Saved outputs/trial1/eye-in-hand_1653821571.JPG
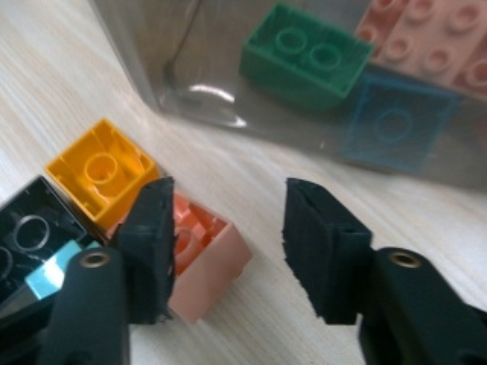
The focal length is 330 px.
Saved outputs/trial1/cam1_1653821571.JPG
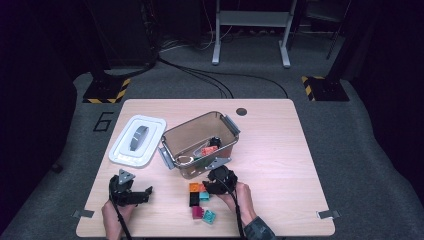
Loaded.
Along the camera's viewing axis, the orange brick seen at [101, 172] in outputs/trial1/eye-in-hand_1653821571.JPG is 0.132 m out.
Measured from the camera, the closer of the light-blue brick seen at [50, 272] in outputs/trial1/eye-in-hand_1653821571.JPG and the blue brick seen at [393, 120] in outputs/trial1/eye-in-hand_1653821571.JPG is the light-blue brick.
